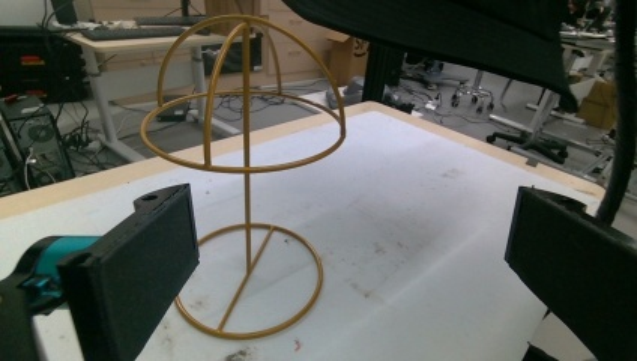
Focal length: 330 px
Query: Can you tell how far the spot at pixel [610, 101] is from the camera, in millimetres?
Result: 2741 mm
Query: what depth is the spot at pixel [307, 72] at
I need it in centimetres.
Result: 343.6 cm
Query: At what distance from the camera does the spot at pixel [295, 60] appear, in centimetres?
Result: 327.7 cm
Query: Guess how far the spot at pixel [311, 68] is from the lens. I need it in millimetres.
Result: 3447 mm
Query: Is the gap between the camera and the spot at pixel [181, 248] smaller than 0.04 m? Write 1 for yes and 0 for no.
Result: 0
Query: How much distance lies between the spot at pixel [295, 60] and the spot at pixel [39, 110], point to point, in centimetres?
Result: 228.1 cm
